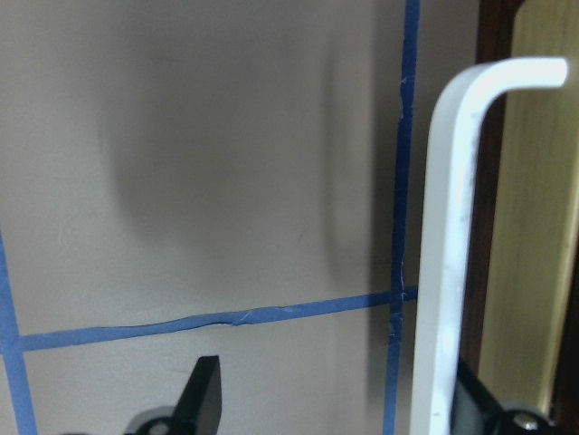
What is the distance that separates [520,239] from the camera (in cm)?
15.8

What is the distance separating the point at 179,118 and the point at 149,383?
166mm

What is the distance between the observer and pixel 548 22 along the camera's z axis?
14.5cm

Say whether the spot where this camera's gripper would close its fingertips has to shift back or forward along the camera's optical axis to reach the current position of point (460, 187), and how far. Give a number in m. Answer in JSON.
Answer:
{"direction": "back", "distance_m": 0.026}

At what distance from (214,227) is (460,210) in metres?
0.15

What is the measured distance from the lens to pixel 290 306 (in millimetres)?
279

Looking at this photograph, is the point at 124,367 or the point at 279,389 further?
the point at 279,389

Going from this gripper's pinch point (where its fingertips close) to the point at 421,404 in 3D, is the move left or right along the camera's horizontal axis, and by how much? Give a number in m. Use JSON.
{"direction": "right", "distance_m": 0.032}

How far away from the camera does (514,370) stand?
0.535 feet

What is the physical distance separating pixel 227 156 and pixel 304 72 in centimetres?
6.7

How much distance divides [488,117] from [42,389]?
0.917ft

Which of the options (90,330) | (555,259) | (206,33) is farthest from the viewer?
(90,330)

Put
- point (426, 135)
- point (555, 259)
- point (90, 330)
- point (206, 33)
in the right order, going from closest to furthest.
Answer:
point (555, 259), point (206, 33), point (90, 330), point (426, 135)

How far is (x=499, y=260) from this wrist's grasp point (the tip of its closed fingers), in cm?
8.2

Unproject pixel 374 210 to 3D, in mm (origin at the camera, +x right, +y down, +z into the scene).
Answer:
(55, -6, 279)

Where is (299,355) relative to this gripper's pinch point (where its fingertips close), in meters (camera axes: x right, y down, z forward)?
(-0.007, 0.037, 0.130)

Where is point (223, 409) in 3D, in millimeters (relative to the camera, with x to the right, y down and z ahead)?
(-46, 129, 284)

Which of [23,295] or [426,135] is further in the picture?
[426,135]

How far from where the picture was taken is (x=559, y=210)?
5.59 inches

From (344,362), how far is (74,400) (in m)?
0.18

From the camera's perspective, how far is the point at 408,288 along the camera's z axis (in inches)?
11.89

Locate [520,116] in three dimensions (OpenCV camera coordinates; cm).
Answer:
(8.5, -3.8, 15.6)

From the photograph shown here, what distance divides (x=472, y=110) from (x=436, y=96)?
0.15 metres

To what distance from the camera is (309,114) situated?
0.826ft

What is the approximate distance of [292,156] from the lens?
10.04 inches

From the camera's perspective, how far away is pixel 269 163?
9.94 inches
